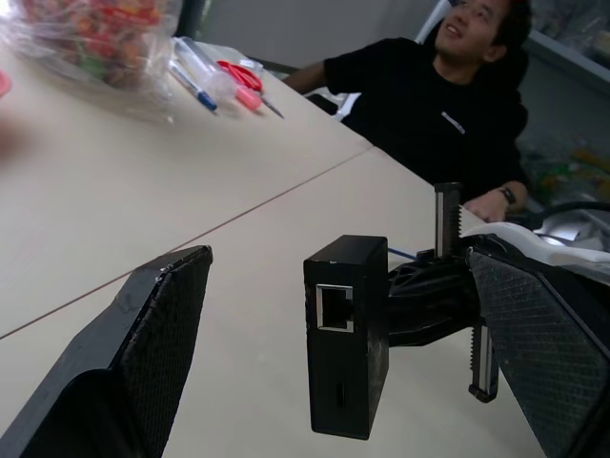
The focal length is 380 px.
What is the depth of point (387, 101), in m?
0.939
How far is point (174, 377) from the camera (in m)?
0.076
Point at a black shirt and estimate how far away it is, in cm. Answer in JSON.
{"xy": [445, 129], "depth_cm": 91.1}
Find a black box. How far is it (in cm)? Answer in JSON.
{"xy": [346, 276], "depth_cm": 10.7}
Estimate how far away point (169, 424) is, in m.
0.074
